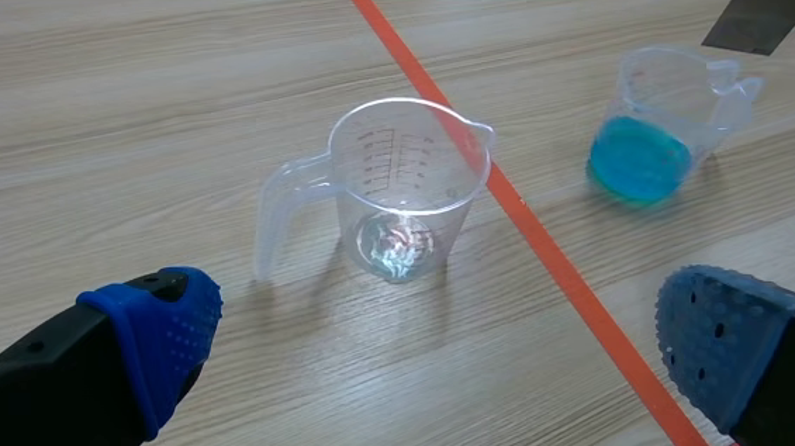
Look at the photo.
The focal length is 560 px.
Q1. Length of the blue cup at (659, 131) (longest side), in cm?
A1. 11.3

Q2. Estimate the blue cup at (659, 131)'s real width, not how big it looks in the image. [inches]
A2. 3.1

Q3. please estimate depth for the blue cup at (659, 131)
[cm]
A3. 38.5

